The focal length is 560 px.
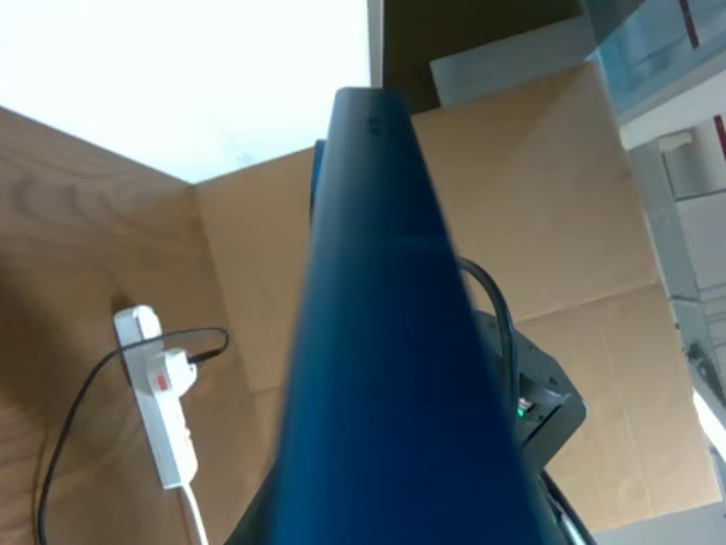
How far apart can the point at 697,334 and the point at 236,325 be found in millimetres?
2822

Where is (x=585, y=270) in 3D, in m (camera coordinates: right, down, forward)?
(0.391, -0.003, 0.986)

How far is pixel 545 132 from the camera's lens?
3.233 ft

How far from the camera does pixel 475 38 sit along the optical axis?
1055mm

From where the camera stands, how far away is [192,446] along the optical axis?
66.0cm

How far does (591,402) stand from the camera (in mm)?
991

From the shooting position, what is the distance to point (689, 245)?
2.919 m

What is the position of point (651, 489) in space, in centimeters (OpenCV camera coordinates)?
(51.0, 38.4, 98.9)

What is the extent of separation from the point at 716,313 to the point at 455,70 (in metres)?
2.523

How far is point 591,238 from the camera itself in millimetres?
984

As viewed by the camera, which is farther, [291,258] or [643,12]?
[643,12]

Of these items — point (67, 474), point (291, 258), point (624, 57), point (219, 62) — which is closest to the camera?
point (67, 474)

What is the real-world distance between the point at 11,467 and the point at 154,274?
1.289 feet

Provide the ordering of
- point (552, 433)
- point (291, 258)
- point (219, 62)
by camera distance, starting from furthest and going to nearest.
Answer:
point (291, 258) → point (219, 62) → point (552, 433)

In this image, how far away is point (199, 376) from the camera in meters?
0.817

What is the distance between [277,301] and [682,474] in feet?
2.592

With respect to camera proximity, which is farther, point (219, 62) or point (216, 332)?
point (216, 332)

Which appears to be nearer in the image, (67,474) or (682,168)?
(67,474)

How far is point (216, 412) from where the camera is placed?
0.840 m

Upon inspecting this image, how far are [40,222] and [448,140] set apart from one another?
68.7 centimetres

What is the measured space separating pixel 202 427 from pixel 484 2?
2.694 ft

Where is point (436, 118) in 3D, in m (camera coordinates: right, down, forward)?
(0.131, -0.275, 0.995)

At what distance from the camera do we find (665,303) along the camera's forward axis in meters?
0.981
